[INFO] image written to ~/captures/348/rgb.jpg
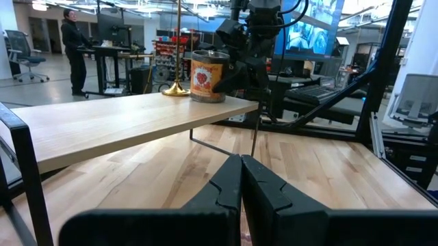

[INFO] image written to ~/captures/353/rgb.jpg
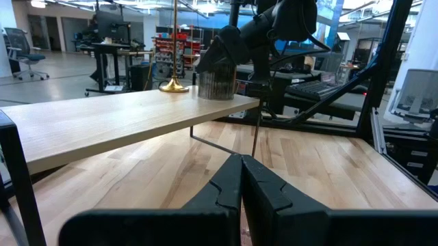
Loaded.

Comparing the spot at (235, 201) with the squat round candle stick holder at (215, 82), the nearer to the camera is the spot at (235, 201).
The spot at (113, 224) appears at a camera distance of 3.5 cm.
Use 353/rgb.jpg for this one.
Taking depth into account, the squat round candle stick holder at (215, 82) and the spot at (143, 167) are 20.6 cm apart.
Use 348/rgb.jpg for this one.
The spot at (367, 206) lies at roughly 37.4 cm from the camera.
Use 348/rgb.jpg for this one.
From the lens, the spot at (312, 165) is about 48.9 cm away.
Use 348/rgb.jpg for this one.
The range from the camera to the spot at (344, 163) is 50.9 cm.
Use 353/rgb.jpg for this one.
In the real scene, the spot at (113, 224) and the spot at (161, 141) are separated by 47.8 cm, point to point.
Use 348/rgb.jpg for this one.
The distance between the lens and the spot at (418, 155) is 64.8 cm.
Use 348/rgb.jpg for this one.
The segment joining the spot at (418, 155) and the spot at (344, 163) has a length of 33.1 cm.
